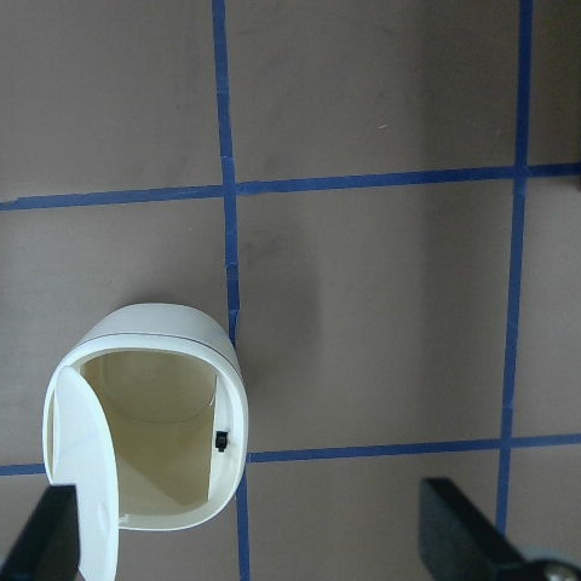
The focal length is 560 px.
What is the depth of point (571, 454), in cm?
49.8
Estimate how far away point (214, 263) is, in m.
0.47
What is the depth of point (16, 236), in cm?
46.2
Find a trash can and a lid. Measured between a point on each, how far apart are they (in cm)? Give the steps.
Trash can: at (145, 424), depth ≈ 48.8 cm
Lid: at (78, 450), depth ≈ 31.6 cm
Difference across the image ≈ 3.3 cm
Depth difference = 48.8 − 31.6 = 17.2 cm
Straight-line distance = √(difference across the image² + depth difference²) = √(3.3² + 17.2²) = 17.5 cm
